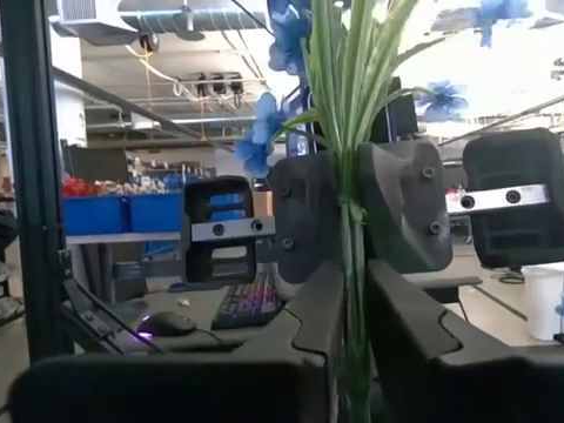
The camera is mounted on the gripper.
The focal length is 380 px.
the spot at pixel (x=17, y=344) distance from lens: 11 ft
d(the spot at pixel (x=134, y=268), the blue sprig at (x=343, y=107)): 10 ft
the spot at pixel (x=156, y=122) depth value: 15 ft
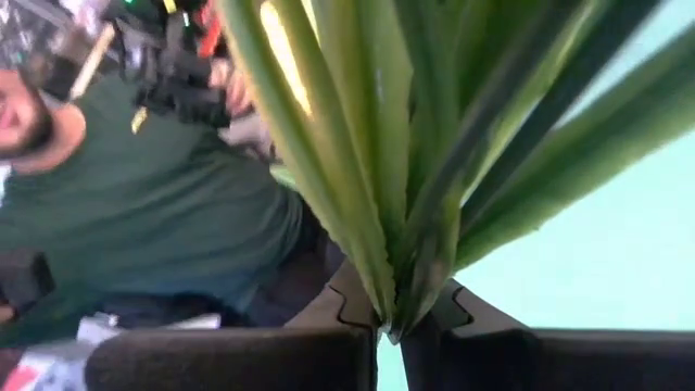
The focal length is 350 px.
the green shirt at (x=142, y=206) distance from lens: 2 ft
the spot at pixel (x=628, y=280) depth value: 1 ft
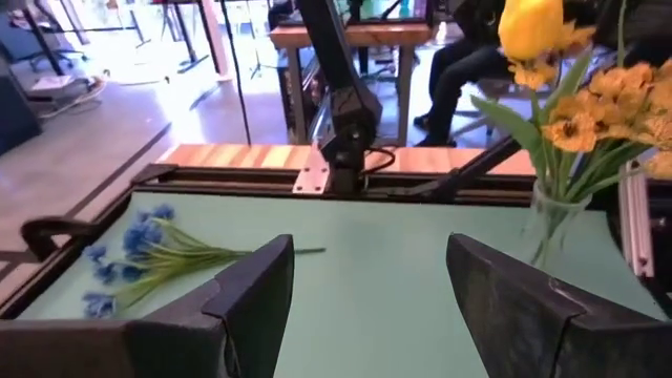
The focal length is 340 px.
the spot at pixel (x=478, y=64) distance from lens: 6 ft
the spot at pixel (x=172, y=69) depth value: 12 ft
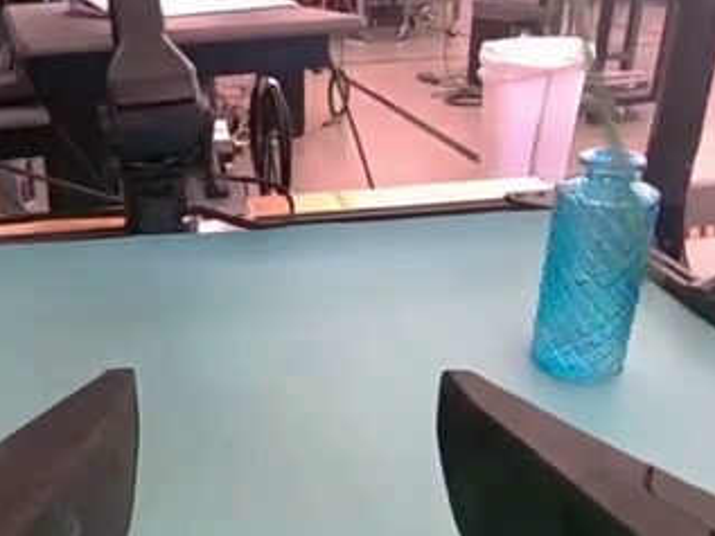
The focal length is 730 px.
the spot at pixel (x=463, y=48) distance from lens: 16 ft
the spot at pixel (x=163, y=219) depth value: 2 ft
